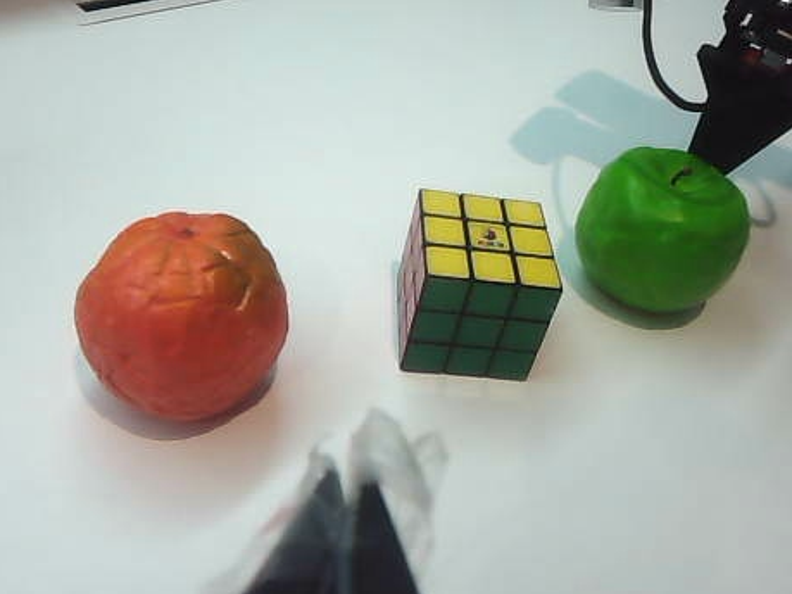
<question>With x growing to the right, is centre_x minus the wrinkled orange-red fruit at column 183, row 309's x greater than zero?</question>
<answer>yes</answer>
<question>Would a gripper starting at the left edge of the image have less or more risk of hitting the wrinkled orange-red fruit at column 183, row 309 than one at the right edge?</question>
<answer>more</answer>
